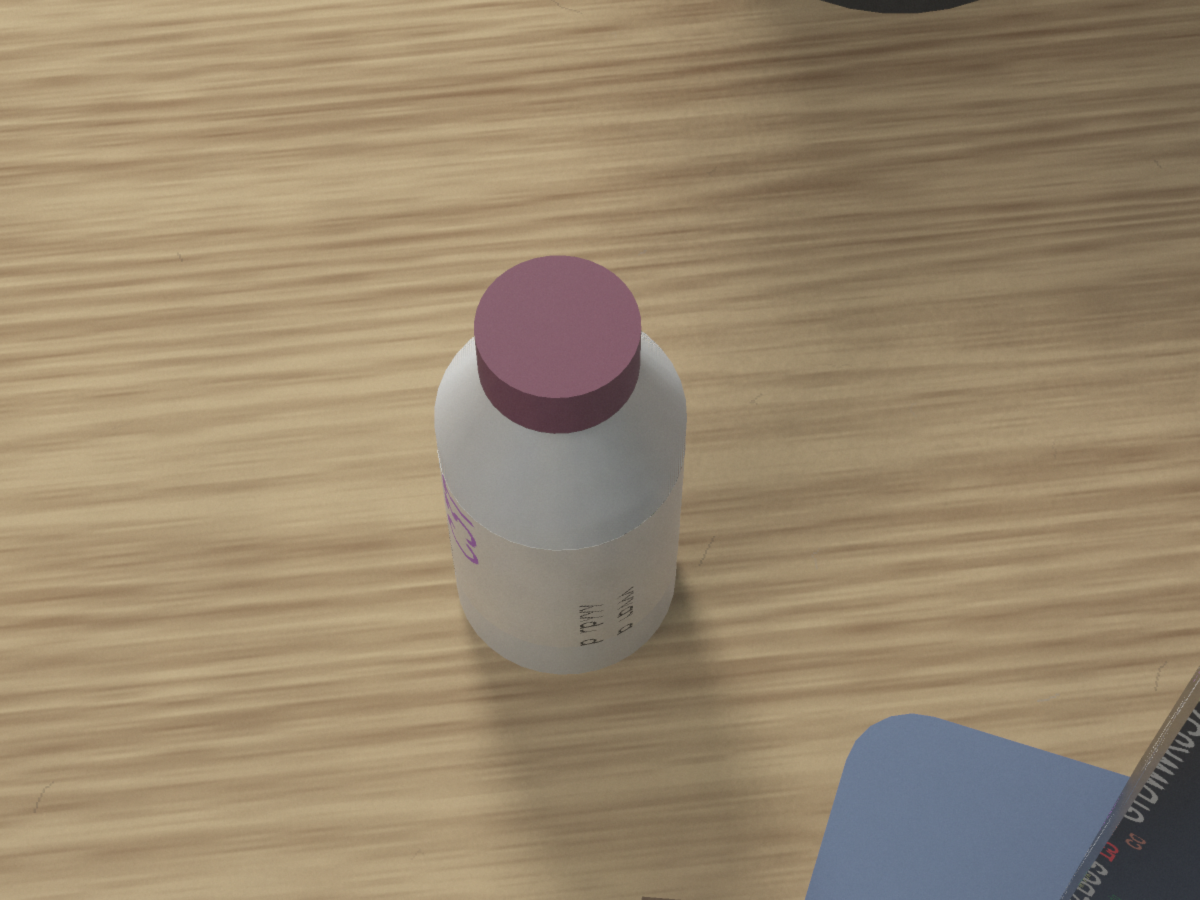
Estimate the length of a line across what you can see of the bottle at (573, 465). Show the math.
True span ~ 4.6 cm
Edges: (439, 465), (683, 465)
Span in the image = 683 - 439 = 244 px
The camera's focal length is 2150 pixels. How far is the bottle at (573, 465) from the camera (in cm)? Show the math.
Depth = focal length * true span / span in the image = 2150 * 4.6 / 244 = 40.5 cm
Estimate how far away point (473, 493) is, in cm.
40.4
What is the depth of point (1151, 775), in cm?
29.7
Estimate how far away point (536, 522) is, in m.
0.40
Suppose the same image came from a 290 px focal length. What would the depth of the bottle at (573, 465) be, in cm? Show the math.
Depth = focal length * true span / span in the image = 290 * 4.6 / 244 = 5.5 cm
